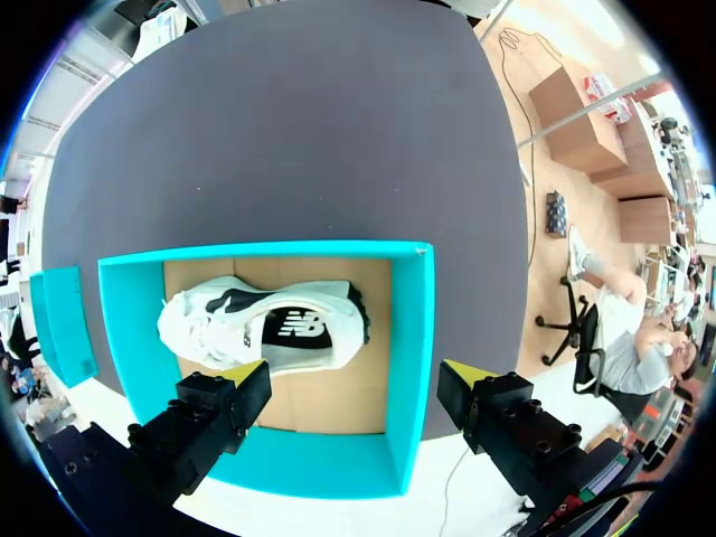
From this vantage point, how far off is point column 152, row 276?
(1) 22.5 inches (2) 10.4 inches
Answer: (2)
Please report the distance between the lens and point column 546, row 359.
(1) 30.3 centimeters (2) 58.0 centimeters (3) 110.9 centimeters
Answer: (3)
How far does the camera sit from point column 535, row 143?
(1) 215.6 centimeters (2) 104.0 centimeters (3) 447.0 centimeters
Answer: (2)
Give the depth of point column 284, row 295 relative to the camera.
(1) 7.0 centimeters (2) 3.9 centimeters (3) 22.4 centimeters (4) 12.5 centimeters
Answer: (3)
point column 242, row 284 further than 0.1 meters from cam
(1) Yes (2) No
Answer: (1)
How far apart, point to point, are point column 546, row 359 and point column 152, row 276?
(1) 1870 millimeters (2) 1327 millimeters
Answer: (1)
